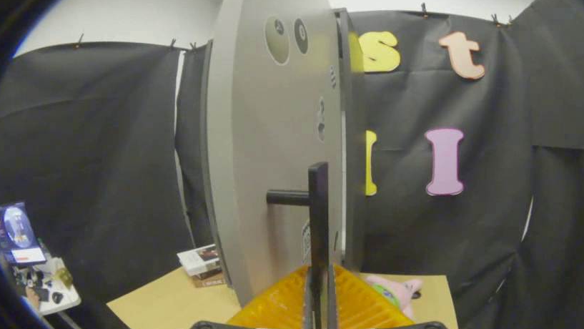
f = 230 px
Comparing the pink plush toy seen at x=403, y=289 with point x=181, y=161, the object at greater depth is point x=181, y=161.
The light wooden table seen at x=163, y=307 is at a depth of 57.1 centimetres.
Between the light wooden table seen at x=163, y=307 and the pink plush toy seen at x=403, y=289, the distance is 84.7 centimetres.
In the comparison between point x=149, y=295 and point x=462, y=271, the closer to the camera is point x=149, y=295.
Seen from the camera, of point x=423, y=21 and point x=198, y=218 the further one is point x=198, y=218.
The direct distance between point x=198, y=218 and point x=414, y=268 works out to 120.0 centimetres.
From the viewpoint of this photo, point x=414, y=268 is 84.9 centimetres away.
